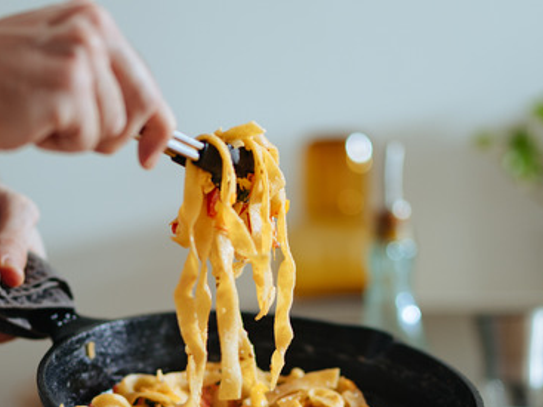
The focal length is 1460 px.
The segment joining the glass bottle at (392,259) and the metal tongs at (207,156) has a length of 61 cm.
